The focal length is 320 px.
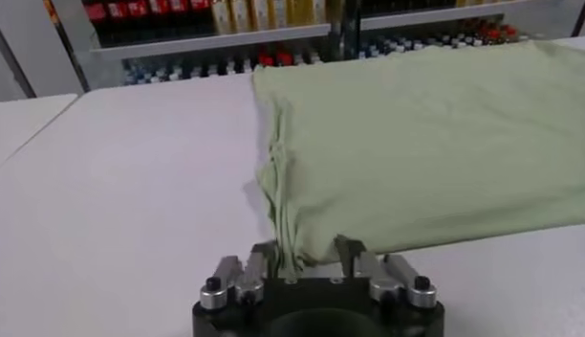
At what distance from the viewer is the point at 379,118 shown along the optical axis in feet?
1.277

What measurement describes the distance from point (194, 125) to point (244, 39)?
88.8 cm

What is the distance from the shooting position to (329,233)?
259 millimetres

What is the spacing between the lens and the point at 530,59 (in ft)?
1.748

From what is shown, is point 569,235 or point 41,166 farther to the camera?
point 41,166

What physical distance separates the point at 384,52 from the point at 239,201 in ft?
4.290

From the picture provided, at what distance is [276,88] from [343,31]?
807mm

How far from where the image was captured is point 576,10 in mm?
1330

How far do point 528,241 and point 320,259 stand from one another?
0.533 feet

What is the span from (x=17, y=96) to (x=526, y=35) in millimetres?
2657

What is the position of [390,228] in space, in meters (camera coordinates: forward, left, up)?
(0.262, -0.081, -0.050)

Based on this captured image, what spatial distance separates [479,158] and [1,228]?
45.5 cm

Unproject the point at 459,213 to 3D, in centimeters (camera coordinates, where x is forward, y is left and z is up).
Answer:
(27.0, -14.3, -3.9)

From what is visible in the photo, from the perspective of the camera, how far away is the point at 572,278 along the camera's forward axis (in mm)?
219

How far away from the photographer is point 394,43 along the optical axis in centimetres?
139.6

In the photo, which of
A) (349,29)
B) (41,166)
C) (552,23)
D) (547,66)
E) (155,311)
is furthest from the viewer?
(552,23)

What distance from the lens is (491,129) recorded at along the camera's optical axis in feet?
1.140

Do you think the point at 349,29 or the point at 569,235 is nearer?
the point at 569,235

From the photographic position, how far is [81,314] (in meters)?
0.214

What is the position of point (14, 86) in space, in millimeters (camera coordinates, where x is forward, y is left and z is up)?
(1757, 1575, 463)

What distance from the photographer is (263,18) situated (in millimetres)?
1196

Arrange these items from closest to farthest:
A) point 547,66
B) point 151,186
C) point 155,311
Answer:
1. point 155,311
2. point 151,186
3. point 547,66

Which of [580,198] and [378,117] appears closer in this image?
[580,198]
